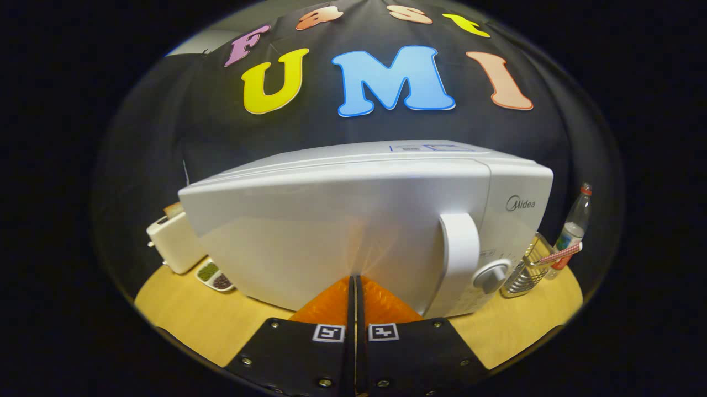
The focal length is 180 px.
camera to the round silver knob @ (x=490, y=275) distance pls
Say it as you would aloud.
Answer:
eleven centimetres
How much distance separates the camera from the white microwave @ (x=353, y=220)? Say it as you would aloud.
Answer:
eleven centimetres
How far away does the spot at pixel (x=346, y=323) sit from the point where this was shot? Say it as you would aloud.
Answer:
eight centimetres
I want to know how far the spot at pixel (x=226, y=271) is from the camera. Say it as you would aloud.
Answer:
nineteen centimetres
